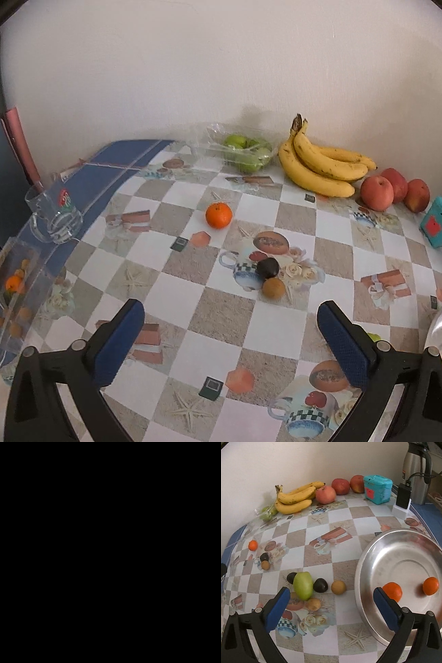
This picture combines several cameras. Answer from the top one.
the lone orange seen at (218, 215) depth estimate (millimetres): 298
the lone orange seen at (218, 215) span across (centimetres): 4.0
